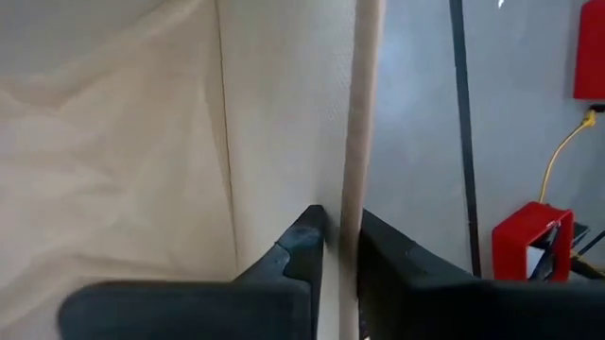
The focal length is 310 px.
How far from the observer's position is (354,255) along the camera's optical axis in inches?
3.55

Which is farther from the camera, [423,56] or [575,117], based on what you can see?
[575,117]

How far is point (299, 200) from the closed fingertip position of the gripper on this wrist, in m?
0.033

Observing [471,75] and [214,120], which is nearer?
[214,120]

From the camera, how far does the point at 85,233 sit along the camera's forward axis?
24.2cm

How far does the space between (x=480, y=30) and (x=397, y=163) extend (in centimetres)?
65.5

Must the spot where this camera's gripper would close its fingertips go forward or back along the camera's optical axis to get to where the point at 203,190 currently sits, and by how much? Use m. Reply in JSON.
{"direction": "forward", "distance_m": 0.163}

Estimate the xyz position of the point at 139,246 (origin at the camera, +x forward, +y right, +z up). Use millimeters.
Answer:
(262, -137, -65)

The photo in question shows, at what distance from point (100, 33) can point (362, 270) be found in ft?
0.773

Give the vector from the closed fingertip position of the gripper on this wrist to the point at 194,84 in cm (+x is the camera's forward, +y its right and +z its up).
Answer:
(13.7, -9.5, 8.7)

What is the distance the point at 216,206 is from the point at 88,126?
118mm

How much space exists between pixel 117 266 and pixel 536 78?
1.892 metres

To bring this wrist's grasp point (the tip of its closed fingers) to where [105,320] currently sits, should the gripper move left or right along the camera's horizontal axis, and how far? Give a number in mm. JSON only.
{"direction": "left", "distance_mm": 33}

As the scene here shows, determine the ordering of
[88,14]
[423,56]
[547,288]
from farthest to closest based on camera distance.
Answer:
[423,56]
[88,14]
[547,288]

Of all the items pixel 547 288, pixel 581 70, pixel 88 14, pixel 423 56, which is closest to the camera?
pixel 547 288

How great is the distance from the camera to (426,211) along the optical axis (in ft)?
4.667

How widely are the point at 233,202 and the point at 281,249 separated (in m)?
0.222

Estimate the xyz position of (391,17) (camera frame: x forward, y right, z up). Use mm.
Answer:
(1095, 332, 547)

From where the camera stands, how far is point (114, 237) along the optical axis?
0.825 ft

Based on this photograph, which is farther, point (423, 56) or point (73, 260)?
point (423, 56)

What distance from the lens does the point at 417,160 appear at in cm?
131.8

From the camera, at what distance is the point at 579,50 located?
1.552m

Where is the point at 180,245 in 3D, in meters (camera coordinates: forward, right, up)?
(0.276, -0.108, -0.068)

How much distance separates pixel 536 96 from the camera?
1.539 metres

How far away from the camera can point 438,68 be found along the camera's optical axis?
4.048 ft

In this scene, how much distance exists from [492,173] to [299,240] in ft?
5.781

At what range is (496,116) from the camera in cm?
144.8
